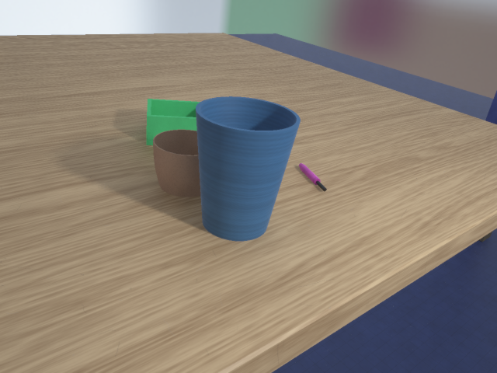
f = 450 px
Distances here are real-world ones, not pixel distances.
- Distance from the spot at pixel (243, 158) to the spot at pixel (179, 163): 9.4 centimetres
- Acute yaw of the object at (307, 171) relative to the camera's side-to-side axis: 70 deg
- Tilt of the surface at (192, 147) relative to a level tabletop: 83 deg
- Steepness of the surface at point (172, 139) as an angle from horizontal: 87 deg
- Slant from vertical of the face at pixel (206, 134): 7 deg
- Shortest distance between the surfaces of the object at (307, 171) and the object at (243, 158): 8.6 centimetres
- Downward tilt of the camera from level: 27 deg
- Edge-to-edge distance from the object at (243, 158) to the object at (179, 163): 1.3 centimetres
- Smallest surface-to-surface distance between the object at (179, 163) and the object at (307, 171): 10.7 centimetres
